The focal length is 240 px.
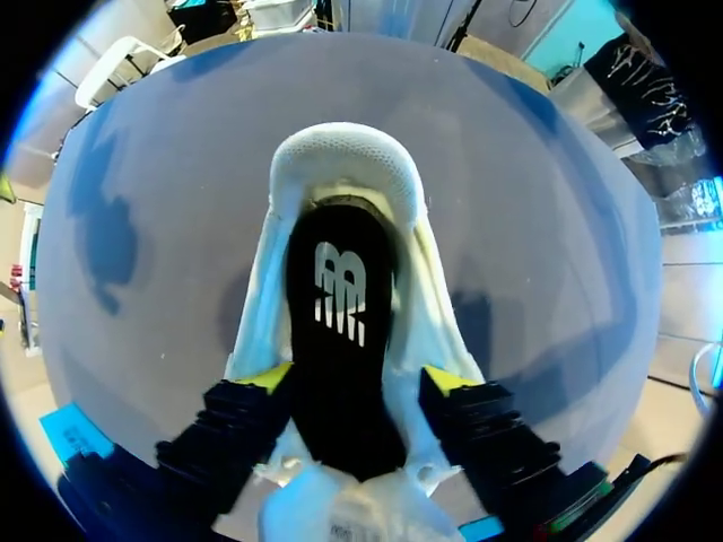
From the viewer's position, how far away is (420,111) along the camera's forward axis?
0.585 feet

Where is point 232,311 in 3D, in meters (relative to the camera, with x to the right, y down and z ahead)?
(-0.101, 0.028, 0.169)

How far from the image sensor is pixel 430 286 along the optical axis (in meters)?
0.09

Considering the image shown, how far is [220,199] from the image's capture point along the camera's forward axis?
0.555 ft

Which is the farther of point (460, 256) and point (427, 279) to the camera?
point (460, 256)

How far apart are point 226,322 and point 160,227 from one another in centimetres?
11.7

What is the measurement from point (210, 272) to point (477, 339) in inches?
8.93

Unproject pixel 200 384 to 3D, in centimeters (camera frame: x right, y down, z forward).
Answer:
(-14.5, 9.9, 16.6)

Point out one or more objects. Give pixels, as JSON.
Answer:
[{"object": "black insole", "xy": [340, 283]}, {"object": "white heel collar", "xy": [345, 158]}]

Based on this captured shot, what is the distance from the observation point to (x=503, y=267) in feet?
0.59

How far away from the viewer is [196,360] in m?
0.17

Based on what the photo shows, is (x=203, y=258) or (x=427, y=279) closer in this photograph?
(x=427, y=279)

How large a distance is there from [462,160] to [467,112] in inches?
2.58

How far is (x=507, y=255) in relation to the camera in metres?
0.18

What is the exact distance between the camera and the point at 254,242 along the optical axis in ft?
0.56

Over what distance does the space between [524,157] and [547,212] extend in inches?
2.46

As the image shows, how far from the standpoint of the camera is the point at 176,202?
167 millimetres
